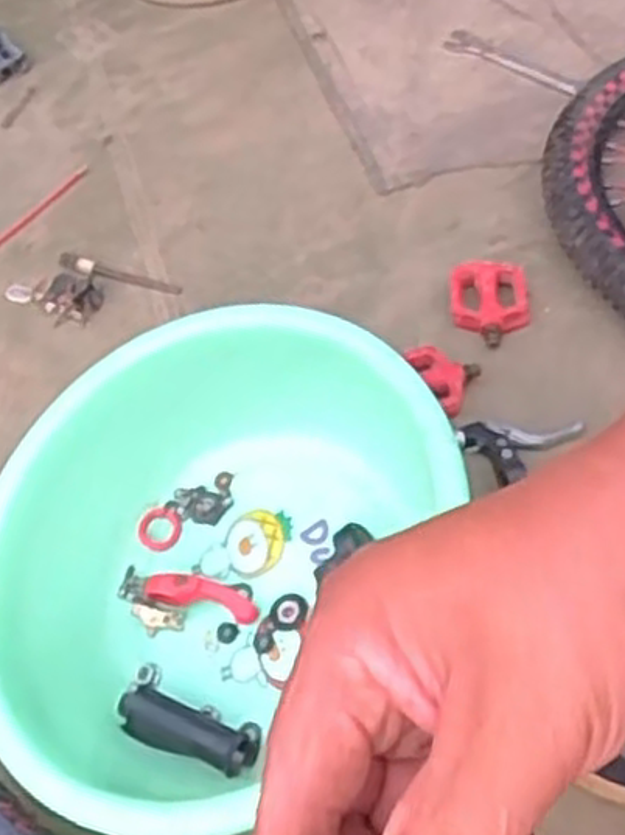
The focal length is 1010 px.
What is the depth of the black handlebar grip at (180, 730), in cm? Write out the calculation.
Opposite edges: (118, 702), (257, 759)
Actual size ≈ 10.6 cm
Apparent size = √((257 − 118)² + (759 − 702)²) = 150 px
Distance from the camera = focal length × actual size / apparent size = 1010 × 10.6 / 150 = 71.4 cm
